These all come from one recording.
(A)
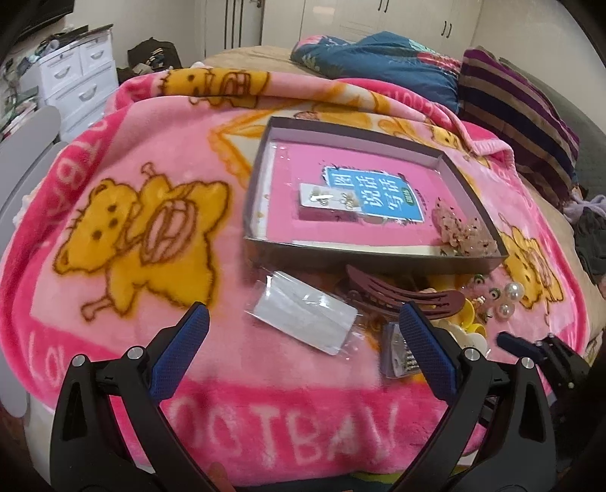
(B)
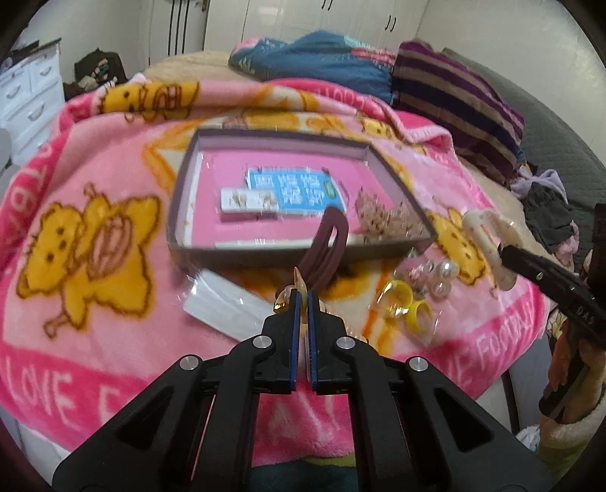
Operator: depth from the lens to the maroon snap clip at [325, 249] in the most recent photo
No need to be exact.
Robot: 19 cm
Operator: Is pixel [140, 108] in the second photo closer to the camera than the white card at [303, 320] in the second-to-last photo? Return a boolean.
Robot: false
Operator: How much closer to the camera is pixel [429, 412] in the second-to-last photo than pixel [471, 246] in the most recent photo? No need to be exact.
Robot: 20 cm
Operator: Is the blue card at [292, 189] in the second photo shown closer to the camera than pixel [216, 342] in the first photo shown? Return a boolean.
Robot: false
